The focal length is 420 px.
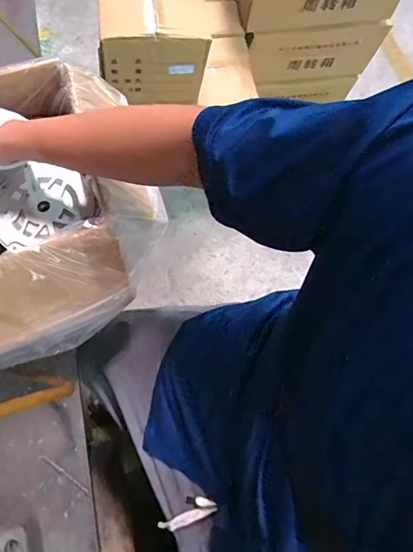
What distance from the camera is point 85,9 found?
1.568 m

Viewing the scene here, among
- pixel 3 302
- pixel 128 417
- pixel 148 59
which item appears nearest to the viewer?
pixel 3 302

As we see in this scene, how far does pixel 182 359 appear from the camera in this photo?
0.579m

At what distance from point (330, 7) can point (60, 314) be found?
3.581 feet

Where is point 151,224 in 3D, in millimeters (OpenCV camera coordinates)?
(-74, -68, 542)

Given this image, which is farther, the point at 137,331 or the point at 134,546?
the point at 134,546

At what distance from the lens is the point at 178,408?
23.31 inches

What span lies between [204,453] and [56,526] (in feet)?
0.699

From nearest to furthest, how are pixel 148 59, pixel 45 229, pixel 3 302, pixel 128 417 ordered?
pixel 3 302
pixel 45 229
pixel 128 417
pixel 148 59

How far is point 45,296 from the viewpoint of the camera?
19.28 inches

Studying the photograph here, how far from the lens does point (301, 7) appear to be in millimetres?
1071

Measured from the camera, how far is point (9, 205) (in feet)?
1.725

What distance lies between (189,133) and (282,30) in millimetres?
969

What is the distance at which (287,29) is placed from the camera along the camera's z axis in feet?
3.740

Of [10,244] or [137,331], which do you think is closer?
[10,244]

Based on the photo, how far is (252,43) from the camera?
3.864ft

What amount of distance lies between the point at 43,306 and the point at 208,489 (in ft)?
0.977

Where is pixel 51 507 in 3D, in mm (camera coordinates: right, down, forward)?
(-205, 290, 592)

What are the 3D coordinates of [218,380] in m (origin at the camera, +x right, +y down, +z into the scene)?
(0.010, 0.118, 0.544)

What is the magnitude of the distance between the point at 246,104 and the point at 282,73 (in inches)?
44.44

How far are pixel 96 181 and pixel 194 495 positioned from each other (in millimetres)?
407

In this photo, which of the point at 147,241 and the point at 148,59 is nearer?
the point at 147,241

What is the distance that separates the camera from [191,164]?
0.414 m
